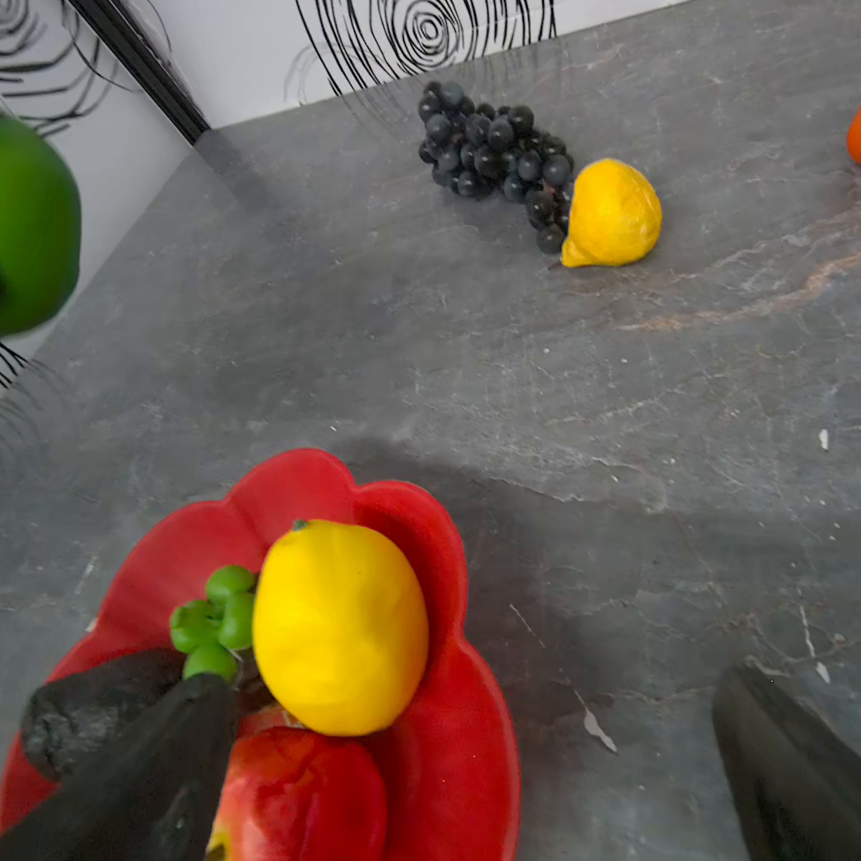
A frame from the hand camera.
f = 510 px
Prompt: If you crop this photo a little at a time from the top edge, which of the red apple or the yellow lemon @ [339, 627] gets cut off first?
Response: the yellow lemon

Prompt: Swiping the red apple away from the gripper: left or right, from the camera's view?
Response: left

